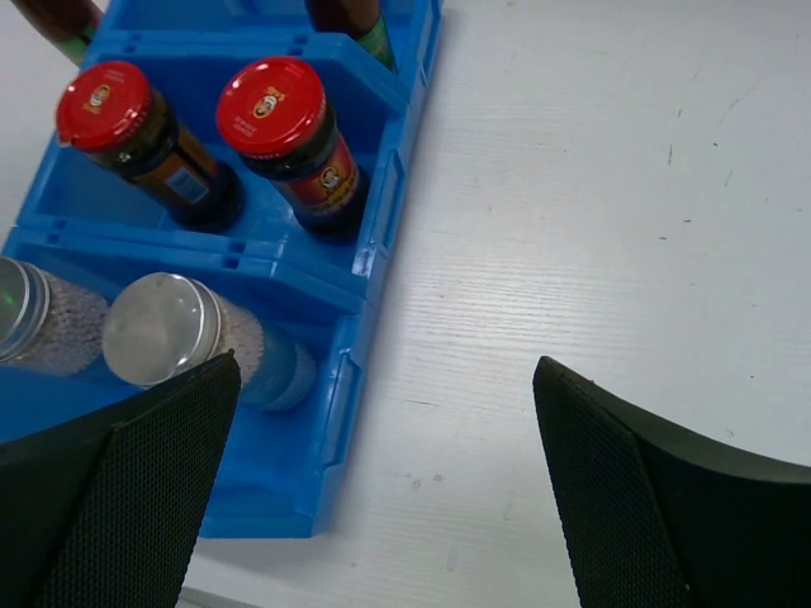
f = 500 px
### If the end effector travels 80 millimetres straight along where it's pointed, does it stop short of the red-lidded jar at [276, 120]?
Yes.

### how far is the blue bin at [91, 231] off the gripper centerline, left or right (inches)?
Left by 7.8 inches.

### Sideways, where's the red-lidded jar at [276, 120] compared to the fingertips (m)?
Left by 0.068 metres.

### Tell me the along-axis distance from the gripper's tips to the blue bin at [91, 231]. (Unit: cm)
15.9 centimetres.

